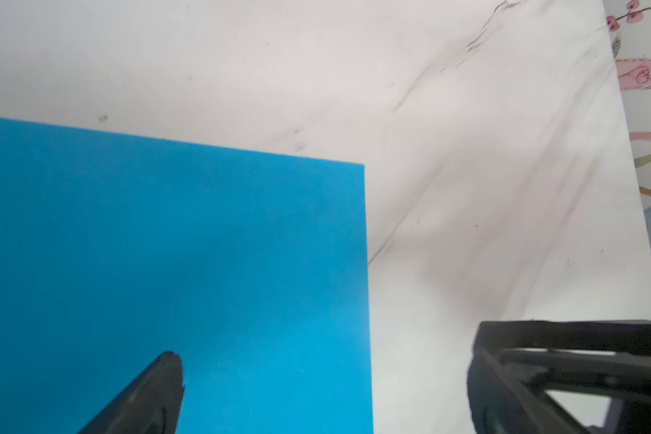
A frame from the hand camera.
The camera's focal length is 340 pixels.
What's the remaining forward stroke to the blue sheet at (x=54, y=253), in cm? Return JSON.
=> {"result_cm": 2.5}
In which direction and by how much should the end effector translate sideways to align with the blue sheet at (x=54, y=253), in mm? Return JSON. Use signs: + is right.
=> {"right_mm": -84}
